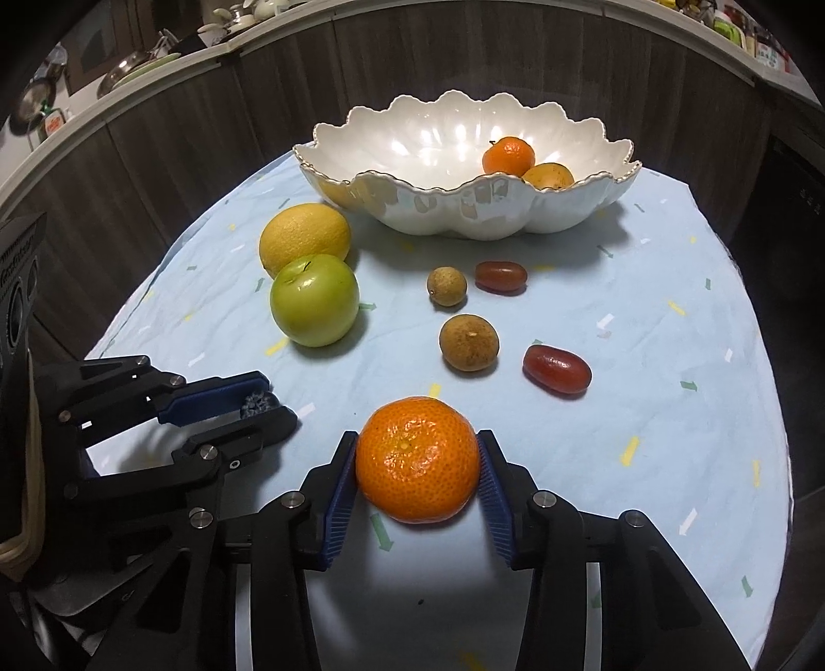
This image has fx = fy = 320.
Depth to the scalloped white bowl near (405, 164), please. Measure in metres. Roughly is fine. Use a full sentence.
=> The camera is separated from the scalloped white bowl near (405, 164) by 0.29 metres.
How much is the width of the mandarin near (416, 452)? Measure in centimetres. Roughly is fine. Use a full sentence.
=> A grasp on the mandarin near (416, 452) requires a jaw opening of about 4 centimetres.
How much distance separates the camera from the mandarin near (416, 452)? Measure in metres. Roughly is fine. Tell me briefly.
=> The mandarin near (416, 452) is at a depth of 0.09 metres.
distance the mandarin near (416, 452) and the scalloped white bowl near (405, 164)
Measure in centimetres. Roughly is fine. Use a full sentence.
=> The actual distance between the mandarin near (416, 452) and the scalloped white bowl near (405, 164) is close to 30 centimetres.
